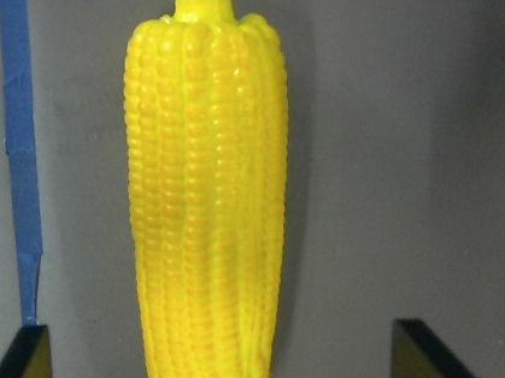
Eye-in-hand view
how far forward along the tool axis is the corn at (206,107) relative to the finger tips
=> It's 0.8 centimetres.
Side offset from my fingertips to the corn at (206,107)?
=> Around 0.3 centimetres to the left.
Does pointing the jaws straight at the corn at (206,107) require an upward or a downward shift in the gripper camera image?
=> Up in the wrist-cam view.
